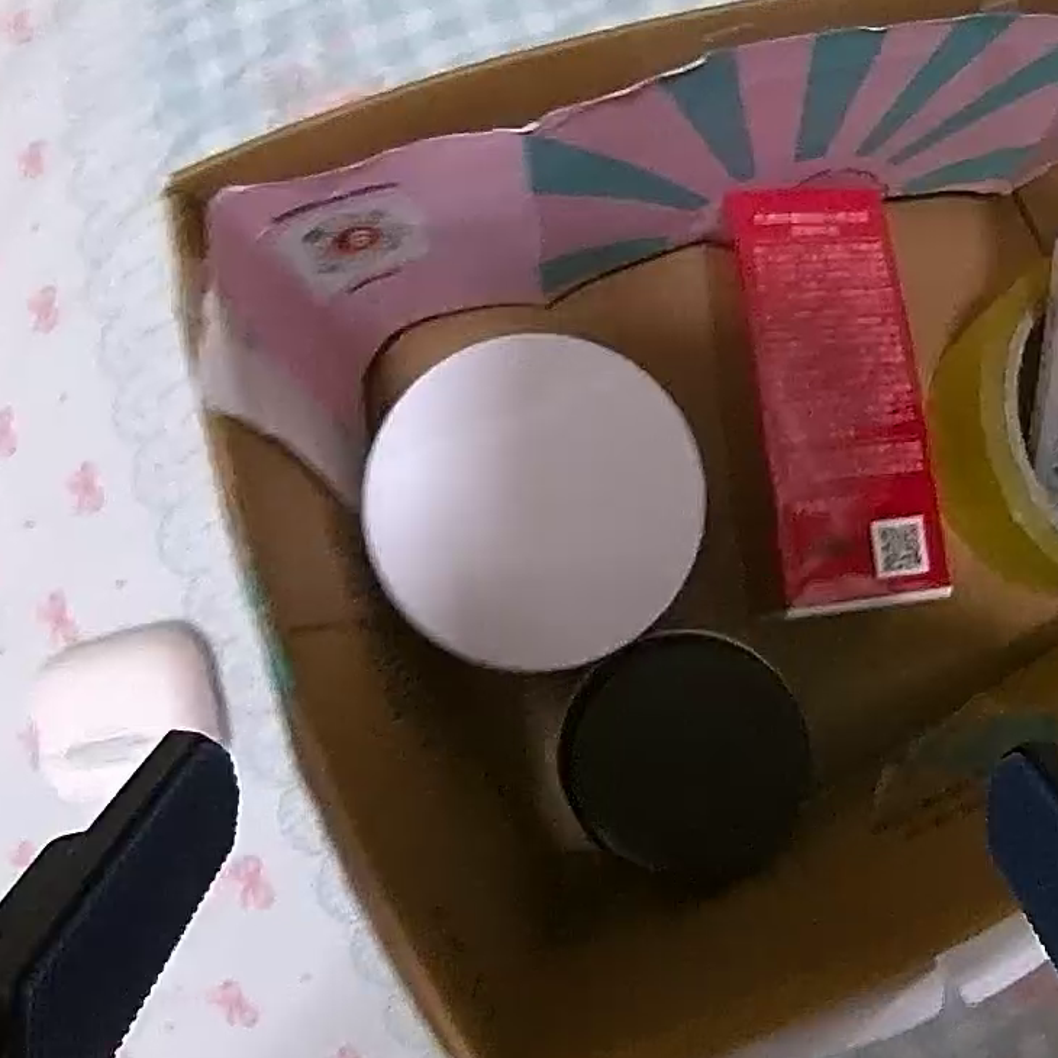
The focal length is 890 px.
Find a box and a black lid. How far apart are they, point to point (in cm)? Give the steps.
Box: pixel (554, 973), depth: about 15.8 cm
Black lid: pixel (683, 744), depth: about 17.2 cm
Difference across the image: about 5.2 cm
Depth difference = 17.2 - 15.8 = 1.4 cm
Total distance = sqrt(difference across the image^2 + depth difference^2) = sqrt(5.2^2 + 1.4^2) = 5.4 cm
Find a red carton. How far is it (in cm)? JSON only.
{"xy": [844, 431], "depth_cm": 19.4}
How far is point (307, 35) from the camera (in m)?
0.25
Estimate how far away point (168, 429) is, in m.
0.23
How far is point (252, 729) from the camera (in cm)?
21.6
